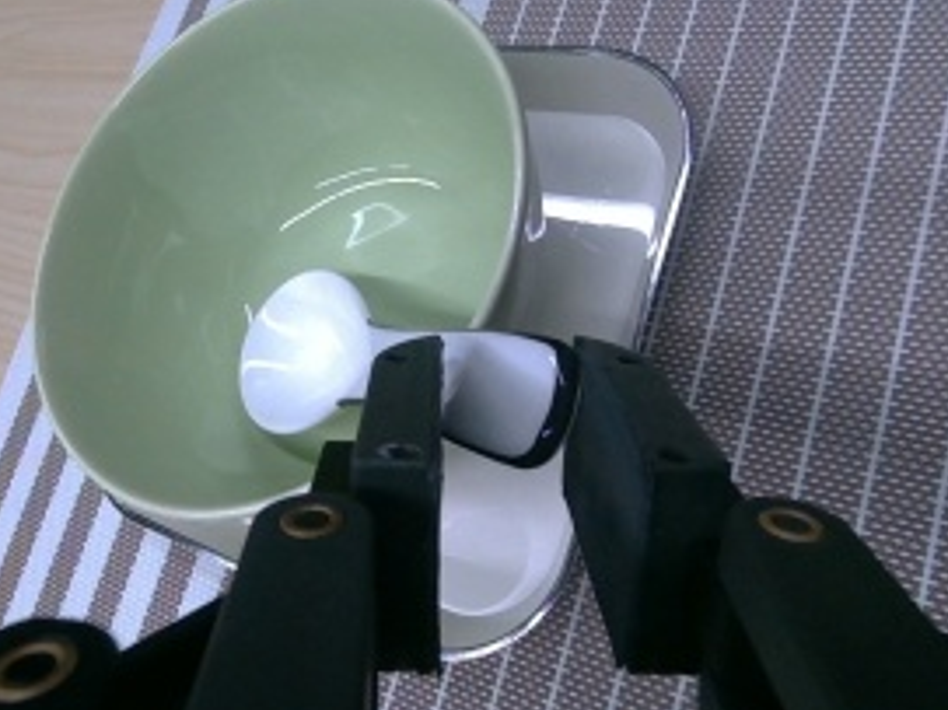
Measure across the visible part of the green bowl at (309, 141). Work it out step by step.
Physical size ≈ 12.0 cm
Edge pixels: (62, 435), (481, 33)
Size in pixels = sqrt((481 - 62)^2 + (435 - 33)^2) = 581 px
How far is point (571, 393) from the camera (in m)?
0.105
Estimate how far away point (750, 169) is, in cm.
18.6
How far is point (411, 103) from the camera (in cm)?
18.4
